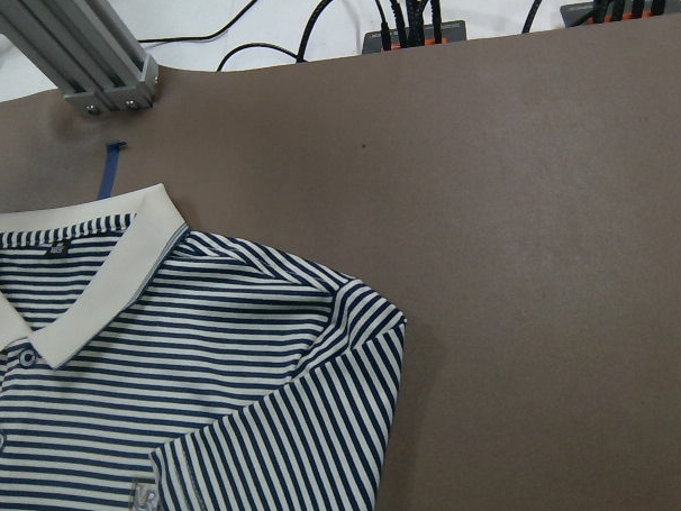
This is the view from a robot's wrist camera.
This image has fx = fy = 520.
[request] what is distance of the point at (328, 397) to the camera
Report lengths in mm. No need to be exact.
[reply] 270
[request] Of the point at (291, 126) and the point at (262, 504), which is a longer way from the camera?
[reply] point at (291, 126)
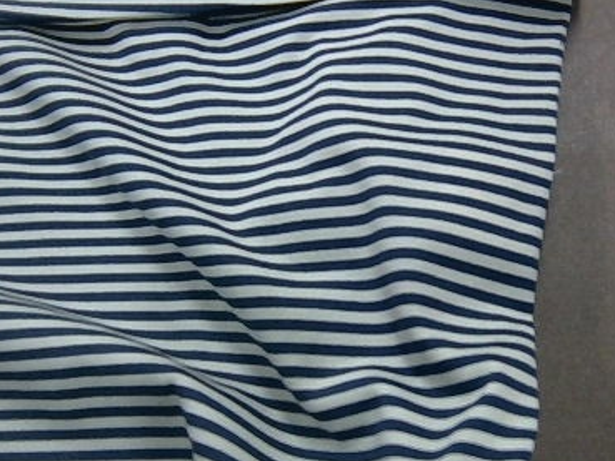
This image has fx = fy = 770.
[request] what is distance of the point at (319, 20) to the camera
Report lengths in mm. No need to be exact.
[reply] 267
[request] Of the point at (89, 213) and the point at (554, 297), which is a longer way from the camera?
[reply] point at (89, 213)
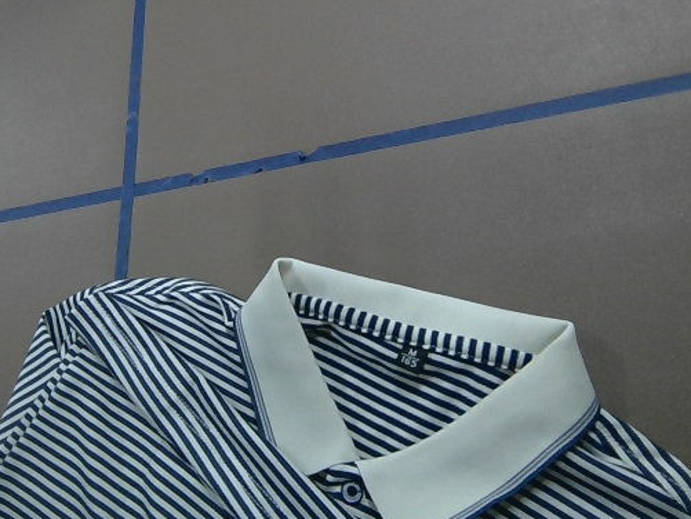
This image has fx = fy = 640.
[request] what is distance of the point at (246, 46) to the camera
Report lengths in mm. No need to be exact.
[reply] 441
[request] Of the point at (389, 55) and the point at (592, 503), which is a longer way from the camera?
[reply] point at (389, 55)
